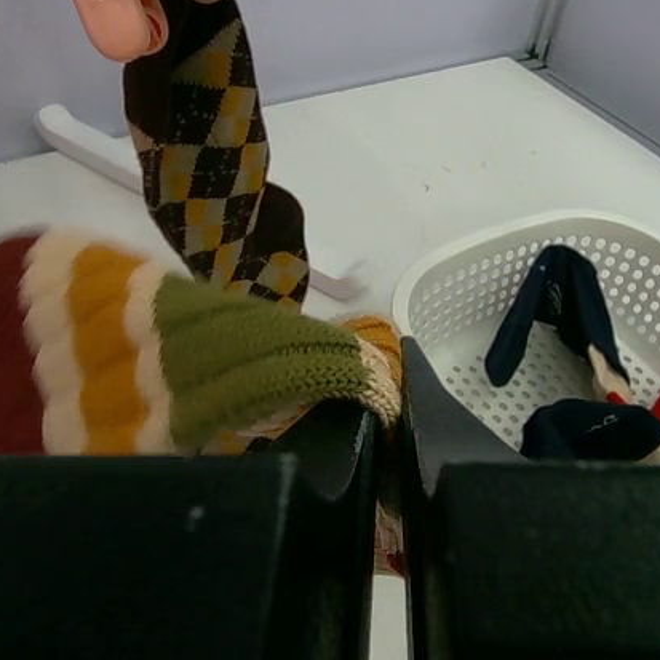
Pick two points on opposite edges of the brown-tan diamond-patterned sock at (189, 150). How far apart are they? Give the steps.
True size ≈ 5.7 cm
Opposite edges: (143, 165), (263, 127)
Apparent size = sqrt((263 - 143)^2 + (165 - 127)^2) = 126 px
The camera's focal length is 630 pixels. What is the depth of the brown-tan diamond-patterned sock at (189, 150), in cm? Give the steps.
Distance from the camera = focal length * true size / apparent size = 630 * 5.7 / 126 = 28.5 cm
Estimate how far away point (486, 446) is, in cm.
8.3
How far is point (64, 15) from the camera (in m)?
0.550
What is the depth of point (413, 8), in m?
0.770
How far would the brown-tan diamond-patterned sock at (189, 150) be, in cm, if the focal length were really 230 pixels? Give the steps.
Distance from the camera = focal length * true size / apparent size = 230 * 5.7 / 126 = 10.4 cm
